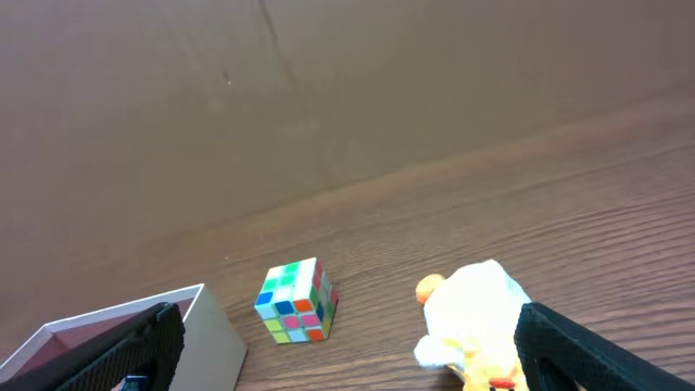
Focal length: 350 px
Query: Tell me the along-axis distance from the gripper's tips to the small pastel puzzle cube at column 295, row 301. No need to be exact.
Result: 18 cm
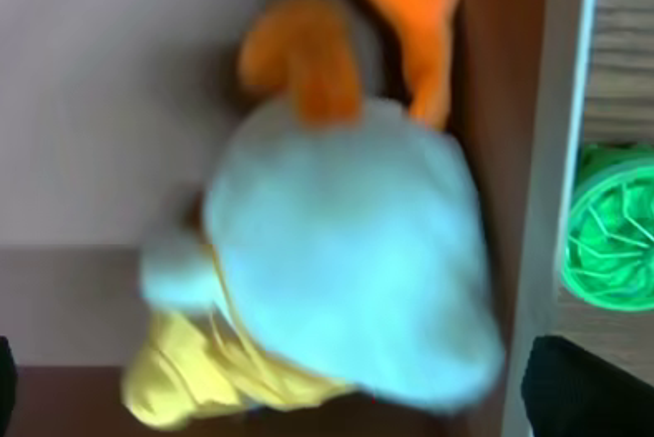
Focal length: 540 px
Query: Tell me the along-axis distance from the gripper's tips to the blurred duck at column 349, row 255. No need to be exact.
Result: 3 cm
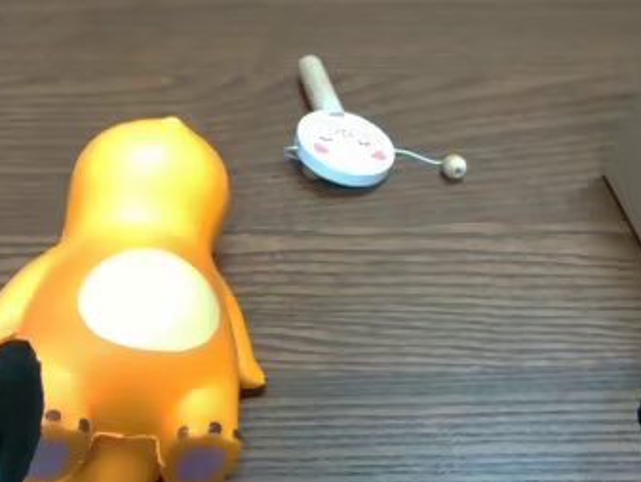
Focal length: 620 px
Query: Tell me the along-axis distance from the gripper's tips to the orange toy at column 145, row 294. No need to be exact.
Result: 7 cm
